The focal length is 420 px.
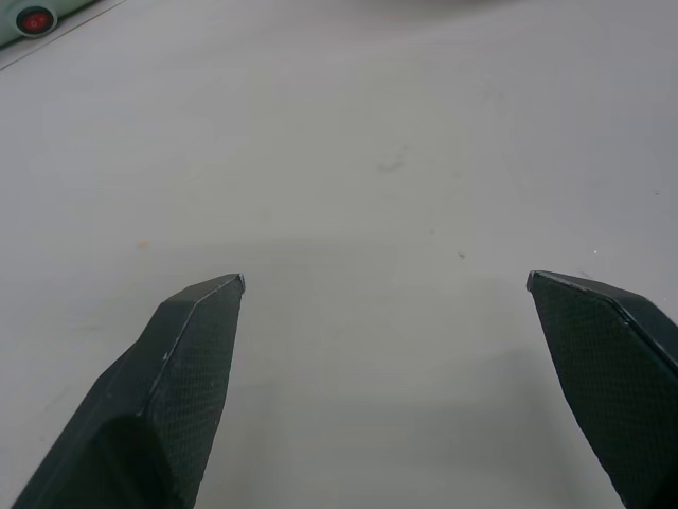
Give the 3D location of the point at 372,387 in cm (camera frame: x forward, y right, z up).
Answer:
(11.0, 1.0, -3.5)

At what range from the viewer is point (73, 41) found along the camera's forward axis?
297 millimetres

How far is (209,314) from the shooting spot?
7.9 cm

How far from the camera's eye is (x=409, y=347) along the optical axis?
0.379 ft

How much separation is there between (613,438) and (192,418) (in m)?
0.072

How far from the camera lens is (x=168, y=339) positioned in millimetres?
65

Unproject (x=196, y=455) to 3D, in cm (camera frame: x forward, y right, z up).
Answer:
(7.0, -2.3, -3.4)

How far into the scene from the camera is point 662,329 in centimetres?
6.5

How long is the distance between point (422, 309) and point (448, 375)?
0.022 metres

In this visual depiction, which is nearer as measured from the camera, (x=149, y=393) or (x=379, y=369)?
(x=149, y=393)

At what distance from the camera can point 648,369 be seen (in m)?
0.063

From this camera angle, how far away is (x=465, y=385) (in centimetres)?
10.4

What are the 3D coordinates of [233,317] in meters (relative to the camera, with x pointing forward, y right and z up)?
(0.095, -0.023, -0.014)

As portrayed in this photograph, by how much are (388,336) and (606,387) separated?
56mm

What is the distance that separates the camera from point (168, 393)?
2.44 inches

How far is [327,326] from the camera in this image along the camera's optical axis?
4.81 inches

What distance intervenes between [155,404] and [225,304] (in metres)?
0.033

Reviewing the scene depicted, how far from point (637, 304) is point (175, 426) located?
0.078 m

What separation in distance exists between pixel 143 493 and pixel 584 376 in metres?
0.079
